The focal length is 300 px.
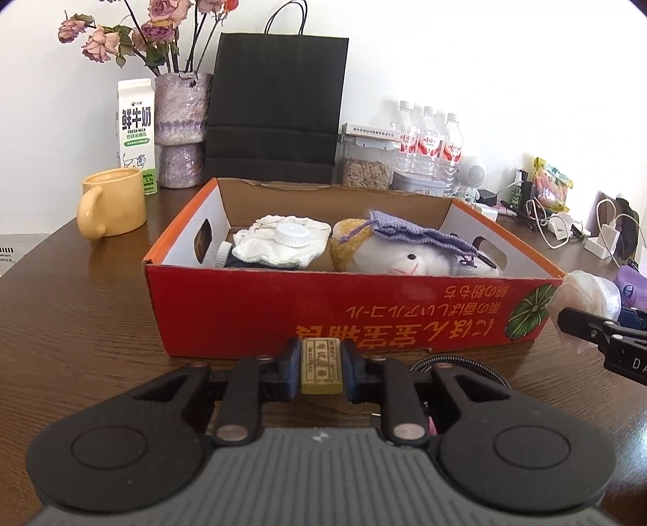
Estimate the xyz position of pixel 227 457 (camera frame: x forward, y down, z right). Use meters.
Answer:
(0.049, 0.037, -0.018)

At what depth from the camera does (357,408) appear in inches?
6.53

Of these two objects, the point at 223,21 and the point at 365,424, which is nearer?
the point at 365,424

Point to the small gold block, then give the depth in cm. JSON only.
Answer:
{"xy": [322, 366], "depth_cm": 12.3}

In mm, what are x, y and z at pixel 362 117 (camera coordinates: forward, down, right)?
(616, -343, 91)

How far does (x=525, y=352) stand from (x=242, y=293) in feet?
0.794

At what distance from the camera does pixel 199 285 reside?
151mm

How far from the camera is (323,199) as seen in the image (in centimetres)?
36.6

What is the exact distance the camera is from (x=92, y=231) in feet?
0.930

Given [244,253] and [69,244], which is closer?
[244,253]

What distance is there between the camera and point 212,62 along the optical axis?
0.515 m

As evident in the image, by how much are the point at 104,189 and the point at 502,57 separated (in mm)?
916

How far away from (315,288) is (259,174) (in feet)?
1.471

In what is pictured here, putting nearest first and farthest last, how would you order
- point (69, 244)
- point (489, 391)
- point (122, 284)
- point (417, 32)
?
point (489, 391) → point (122, 284) → point (69, 244) → point (417, 32)

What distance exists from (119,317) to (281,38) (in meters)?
0.535

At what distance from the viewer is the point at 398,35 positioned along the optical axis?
1.708 ft

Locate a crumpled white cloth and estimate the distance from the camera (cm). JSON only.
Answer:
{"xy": [279, 247], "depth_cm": 23.2}

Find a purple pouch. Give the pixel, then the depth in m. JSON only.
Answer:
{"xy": [421, 235], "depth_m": 0.229}

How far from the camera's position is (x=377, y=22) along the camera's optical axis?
19.76 inches

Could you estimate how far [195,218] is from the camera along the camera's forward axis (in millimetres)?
239
